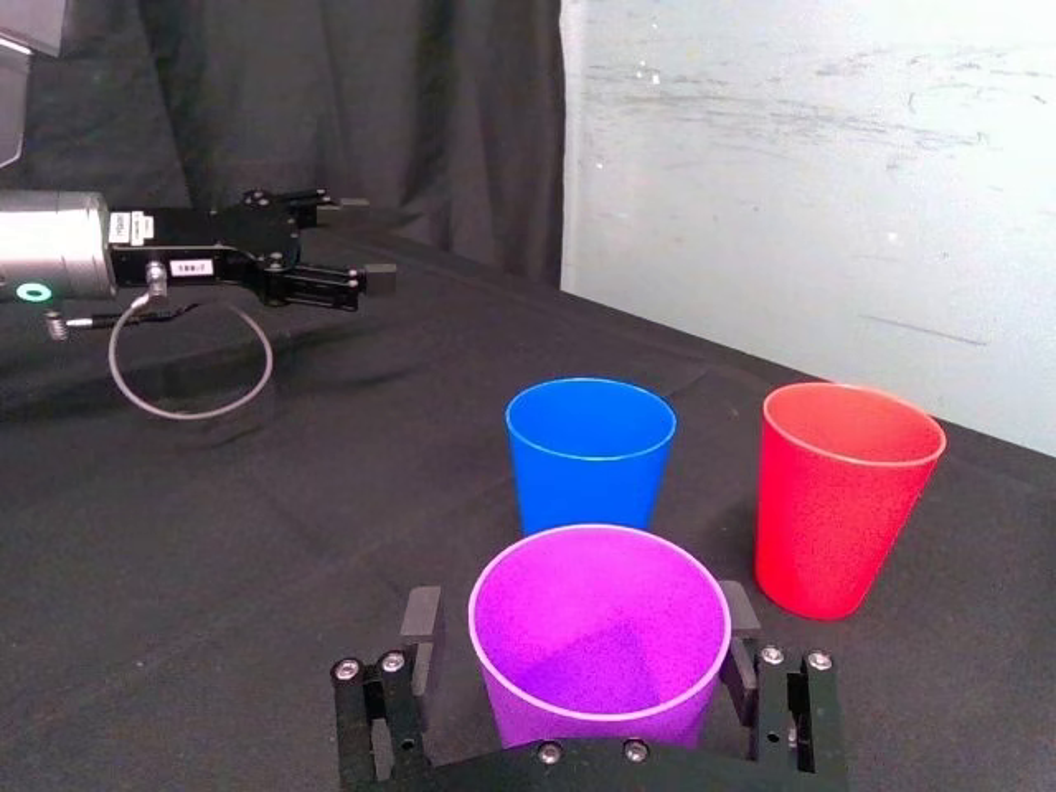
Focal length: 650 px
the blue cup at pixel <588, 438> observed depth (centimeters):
28
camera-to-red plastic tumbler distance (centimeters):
22
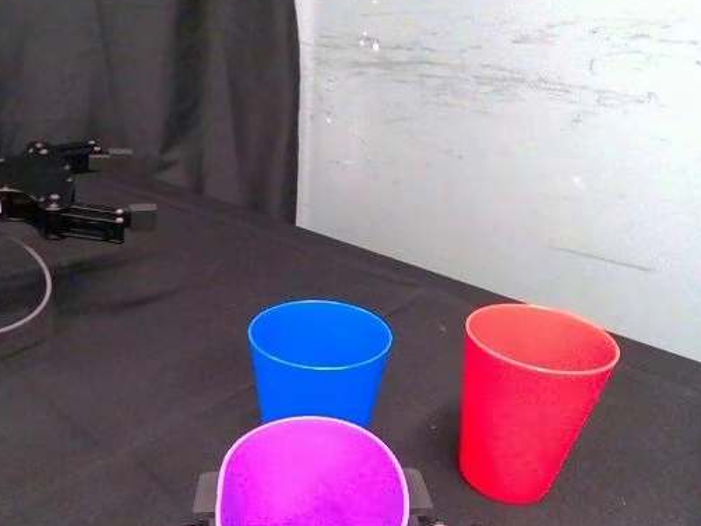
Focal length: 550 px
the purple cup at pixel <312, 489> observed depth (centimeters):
19
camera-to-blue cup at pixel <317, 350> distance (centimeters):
28
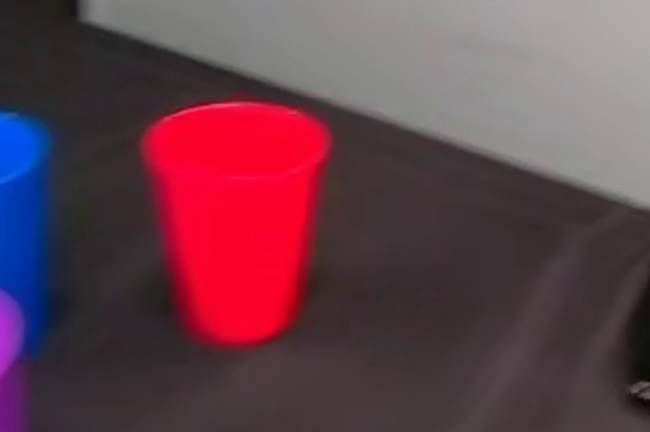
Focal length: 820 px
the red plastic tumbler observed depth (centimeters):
29
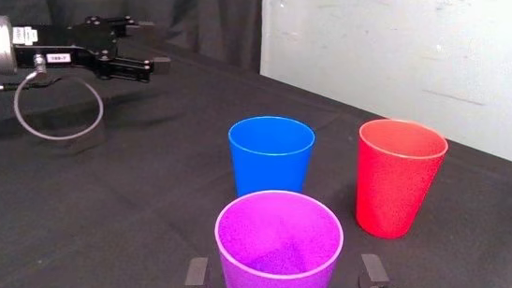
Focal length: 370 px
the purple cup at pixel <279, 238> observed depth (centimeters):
22
